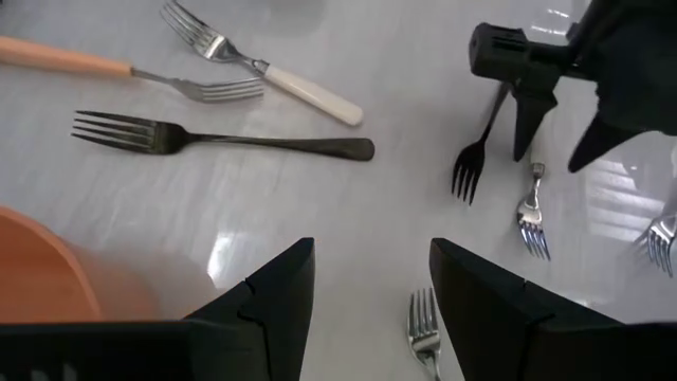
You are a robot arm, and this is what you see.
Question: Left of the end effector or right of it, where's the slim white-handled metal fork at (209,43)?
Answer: Left

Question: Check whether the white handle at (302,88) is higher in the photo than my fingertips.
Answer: Yes

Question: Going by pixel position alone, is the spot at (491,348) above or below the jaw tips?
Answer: Below

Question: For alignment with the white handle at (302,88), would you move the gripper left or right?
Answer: Left

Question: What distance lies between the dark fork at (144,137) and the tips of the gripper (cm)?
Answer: 21.3 centimetres

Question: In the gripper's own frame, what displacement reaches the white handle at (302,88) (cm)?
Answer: Left by 4.3 centimetres; up by 4.1 centimetres; forward by 19.7 centimetres

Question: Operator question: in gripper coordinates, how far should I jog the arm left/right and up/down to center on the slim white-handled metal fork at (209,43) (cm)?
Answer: Left by 11.6 centimetres; up by 7.5 centimetres

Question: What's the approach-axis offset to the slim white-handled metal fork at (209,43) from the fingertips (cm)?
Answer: 20.0 centimetres

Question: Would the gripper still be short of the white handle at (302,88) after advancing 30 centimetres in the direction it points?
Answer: No

